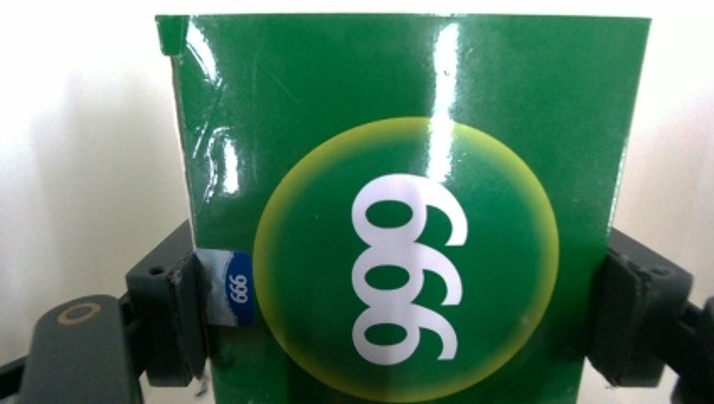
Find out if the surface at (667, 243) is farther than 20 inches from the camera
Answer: No.
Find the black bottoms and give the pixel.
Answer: I can't tell, because I don't see any black bottoms.
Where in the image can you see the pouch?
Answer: I don't see any pouch in this image.
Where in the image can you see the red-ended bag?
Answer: I can't see the red-ended bag here.
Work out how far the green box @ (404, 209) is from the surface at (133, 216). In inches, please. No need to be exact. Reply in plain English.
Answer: In the real scene, the green box @ (404, 209) and the surface at (133, 216) are separated by 6 inches, point to point.
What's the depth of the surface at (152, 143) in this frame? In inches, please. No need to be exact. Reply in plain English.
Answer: In this image, the depth of the surface at (152, 143) is roughly 6 inches.
